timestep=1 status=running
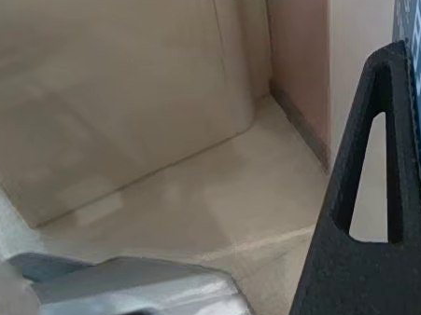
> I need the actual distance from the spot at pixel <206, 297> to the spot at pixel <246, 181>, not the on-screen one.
Roughly 34.4 centimeters.
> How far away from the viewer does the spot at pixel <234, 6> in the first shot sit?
Roughly 95.0 centimeters.
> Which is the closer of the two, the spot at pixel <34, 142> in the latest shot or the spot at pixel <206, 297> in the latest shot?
The spot at pixel <206, 297> in the latest shot.
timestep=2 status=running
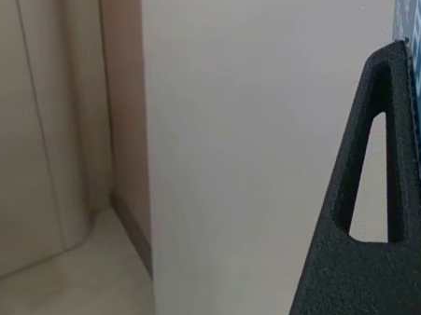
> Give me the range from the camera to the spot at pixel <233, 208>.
Roughly 50.3 centimeters.
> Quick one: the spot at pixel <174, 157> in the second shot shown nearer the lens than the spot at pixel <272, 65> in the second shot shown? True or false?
False.
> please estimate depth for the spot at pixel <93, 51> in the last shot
Roughly 89.4 centimeters.
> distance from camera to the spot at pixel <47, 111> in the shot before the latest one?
Roughly 91.7 centimeters.
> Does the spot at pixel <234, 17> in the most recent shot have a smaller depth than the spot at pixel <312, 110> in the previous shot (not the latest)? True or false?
True.
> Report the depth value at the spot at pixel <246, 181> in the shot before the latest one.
Roughly 105.0 centimeters.
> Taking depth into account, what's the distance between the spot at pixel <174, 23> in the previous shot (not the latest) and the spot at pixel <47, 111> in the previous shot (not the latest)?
Roughly 21.5 centimeters.
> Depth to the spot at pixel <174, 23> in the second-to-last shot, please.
Roughly 92.1 centimeters.
